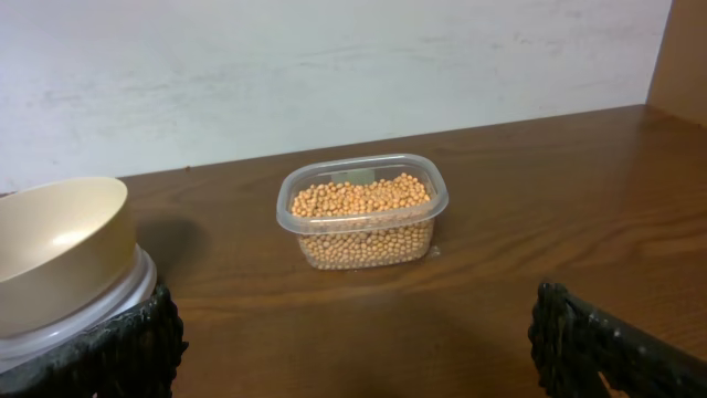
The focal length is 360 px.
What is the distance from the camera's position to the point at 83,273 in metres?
0.274

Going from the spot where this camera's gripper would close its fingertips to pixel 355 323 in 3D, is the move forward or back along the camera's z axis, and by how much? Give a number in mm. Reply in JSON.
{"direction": "forward", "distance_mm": 205}

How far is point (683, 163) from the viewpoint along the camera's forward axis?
45.7cm

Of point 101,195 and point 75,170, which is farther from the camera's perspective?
point 75,170

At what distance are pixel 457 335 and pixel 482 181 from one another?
0.827ft

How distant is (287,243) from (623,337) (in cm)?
36.0

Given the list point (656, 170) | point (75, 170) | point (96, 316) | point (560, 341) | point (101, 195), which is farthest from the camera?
point (75, 170)

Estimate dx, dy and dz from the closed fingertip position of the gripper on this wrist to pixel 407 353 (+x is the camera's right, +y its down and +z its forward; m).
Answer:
(0.043, 0.083, 0.176)

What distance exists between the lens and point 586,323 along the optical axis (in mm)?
76

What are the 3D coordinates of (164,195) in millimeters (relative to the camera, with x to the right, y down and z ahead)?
(-284, -3, 545)

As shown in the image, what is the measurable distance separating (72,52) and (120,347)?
598 millimetres

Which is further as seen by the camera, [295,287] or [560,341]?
[295,287]

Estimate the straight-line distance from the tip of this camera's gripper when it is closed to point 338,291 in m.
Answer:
0.244

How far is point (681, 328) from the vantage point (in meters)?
0.260

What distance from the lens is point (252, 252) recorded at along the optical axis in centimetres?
39.8

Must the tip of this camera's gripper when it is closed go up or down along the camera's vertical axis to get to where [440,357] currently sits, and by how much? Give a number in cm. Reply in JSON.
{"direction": "down", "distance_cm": 8.4}

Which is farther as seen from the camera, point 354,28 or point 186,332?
point 354,28

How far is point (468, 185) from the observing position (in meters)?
0.470

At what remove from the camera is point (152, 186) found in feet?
1.895

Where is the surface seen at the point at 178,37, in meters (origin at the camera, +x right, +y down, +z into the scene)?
(-0.244, -0.227, 0.505)

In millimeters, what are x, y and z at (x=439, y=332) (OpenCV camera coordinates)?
(70, 107, 283)

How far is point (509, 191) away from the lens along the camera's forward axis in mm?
446

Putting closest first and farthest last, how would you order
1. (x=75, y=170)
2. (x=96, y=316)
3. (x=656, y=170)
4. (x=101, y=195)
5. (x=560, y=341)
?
(x=560, y=341), (x=96, y=316), (x=101, y=195), (x=656, y=170), (x=75, y=170)

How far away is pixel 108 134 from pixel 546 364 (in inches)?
25.93

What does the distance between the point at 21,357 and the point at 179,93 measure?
0.389 meters

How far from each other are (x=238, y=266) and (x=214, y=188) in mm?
204

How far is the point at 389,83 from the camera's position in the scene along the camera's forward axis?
1.873ft
